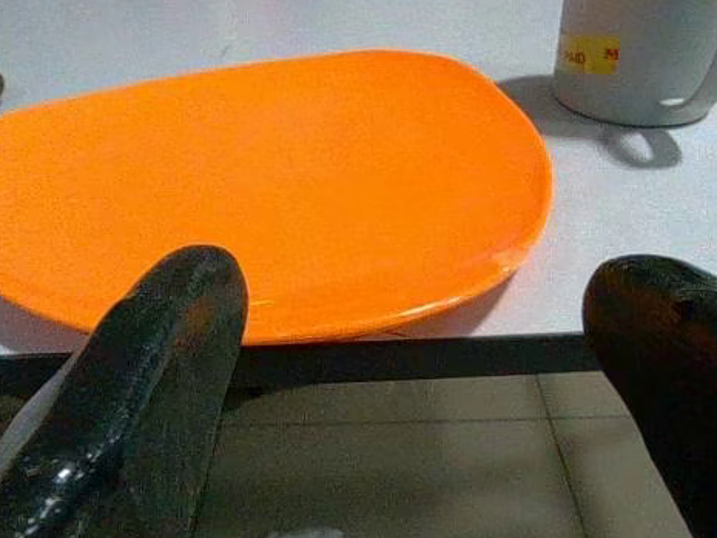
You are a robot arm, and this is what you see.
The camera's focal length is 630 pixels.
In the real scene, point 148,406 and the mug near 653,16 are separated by twenty-seven centimetres, point to point.
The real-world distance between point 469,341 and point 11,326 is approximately fourteen centimetres.
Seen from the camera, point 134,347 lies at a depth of seven centimetres.
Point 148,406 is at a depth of six centimetres.
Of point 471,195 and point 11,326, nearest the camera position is point 11,326.
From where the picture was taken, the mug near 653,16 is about twenty-five centimetres away.
